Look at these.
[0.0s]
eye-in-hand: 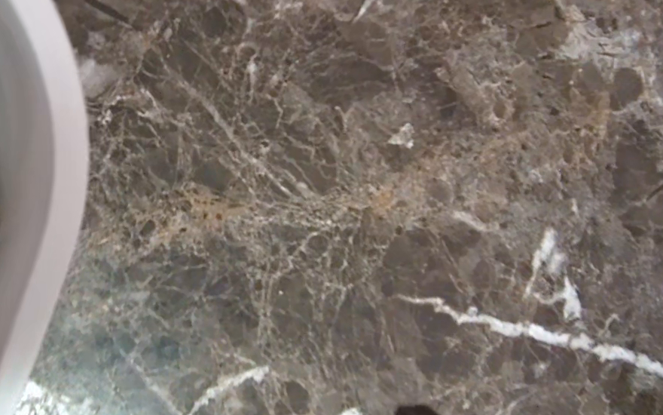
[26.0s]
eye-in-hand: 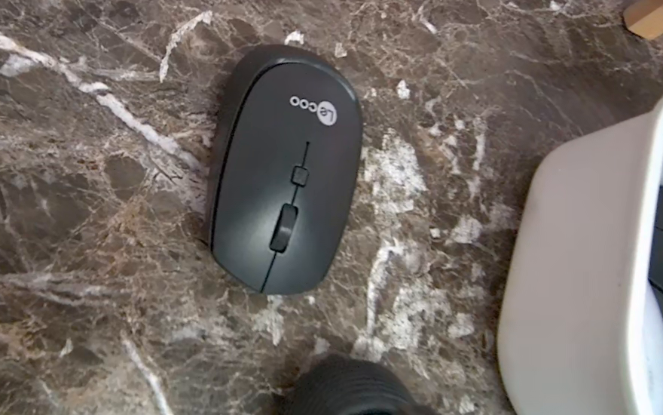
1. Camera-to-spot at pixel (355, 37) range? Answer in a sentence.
The camera depth at the spot at pixel (355, 37) is 10.2 in.
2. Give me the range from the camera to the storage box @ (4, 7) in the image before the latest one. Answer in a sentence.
The camera's distance to the storage box @ (4, 7) in the image before the latest one comes out to 2.7 in.
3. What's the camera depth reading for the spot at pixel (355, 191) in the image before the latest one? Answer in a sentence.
The distance from the camera to the spot at pixel (355, 191) in the image before the latest one is 7.5 in.
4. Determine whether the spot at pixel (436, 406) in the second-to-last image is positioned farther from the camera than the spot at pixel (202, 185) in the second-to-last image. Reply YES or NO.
YES.
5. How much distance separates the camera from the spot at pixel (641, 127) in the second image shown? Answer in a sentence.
The spot at pixel (641, 127) in the second image shown lies at roughly 9.4 in from the camera.
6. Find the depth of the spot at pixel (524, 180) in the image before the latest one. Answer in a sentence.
The distance from the camera to the spot at pixel (524, 180) in the image before the latest one is 9.0 in.
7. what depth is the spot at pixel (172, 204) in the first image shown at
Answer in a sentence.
The depth of the spot at pixel (172, 204) in the first image shown is 6.1 in.
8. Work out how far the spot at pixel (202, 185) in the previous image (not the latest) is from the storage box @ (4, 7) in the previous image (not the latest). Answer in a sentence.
The storage box @ (4, 7) in the previous image (not the latest) lies at a distance from the spot at pixel (202, 185) in the previous image (not the latest) of about 3.7 in.
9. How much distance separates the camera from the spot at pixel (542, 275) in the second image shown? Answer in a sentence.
Relative to the camera, the spot at pixel (542, 275) in the second image shown sits at a depth of 9.8 in.
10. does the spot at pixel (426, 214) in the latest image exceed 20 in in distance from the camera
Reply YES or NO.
NO.
